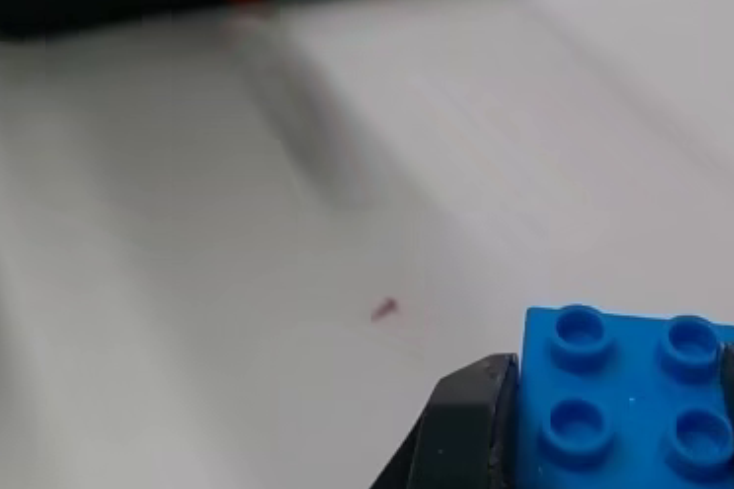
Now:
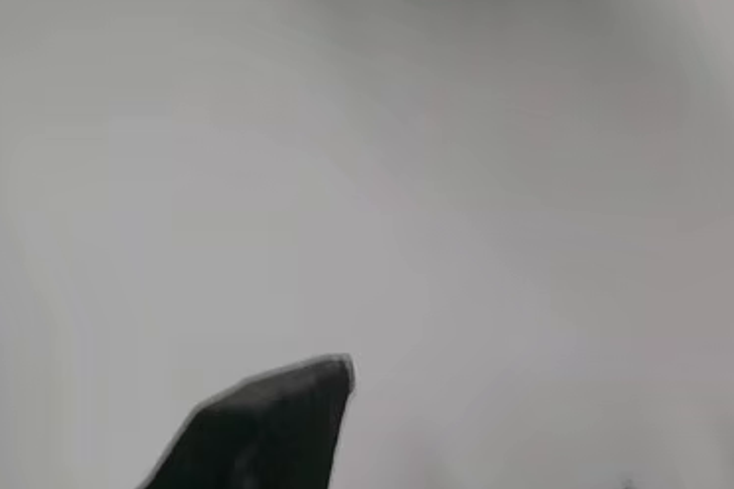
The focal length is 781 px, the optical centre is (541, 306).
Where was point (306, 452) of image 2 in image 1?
on the gripper
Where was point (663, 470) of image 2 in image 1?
out of view
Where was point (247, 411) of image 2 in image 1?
on the gripper
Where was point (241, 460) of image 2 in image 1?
on the gripper
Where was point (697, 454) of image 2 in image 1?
out of view
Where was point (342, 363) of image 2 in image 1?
on the gripper
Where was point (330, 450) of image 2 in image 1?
on the gripper
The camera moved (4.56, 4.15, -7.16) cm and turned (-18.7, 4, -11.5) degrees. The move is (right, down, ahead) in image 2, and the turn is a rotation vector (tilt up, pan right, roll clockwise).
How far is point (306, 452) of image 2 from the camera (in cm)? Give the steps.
In image 1: it moves with the camera, so can't triangulate
Depth ≈ 8.4 cm
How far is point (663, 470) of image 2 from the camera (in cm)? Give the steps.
In image 1: out of view, so can't triangulate
Depth ≈ 19.3 cm
